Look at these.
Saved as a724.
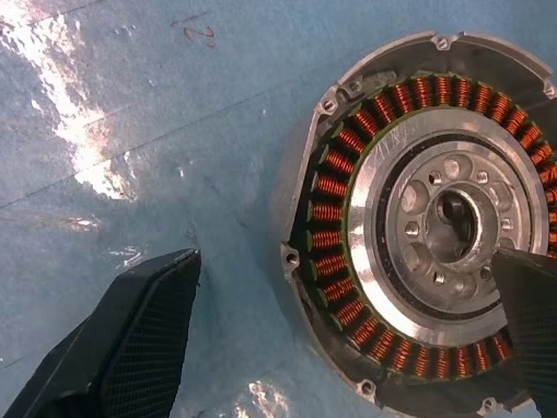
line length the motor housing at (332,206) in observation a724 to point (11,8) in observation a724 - 9.5cm
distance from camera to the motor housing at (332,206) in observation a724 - 10.5cm
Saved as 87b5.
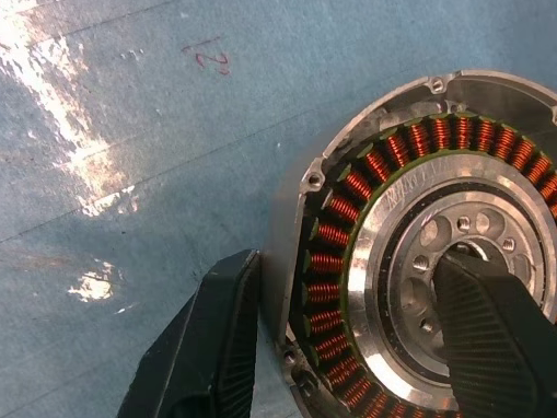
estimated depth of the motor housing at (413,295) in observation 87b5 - 9.9cm
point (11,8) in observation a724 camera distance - 11.2cm
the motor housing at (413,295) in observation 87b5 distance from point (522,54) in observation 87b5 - 11.0cm
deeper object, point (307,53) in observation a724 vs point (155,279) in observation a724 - point (307,53) in observation a724
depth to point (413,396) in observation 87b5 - 10.0cm
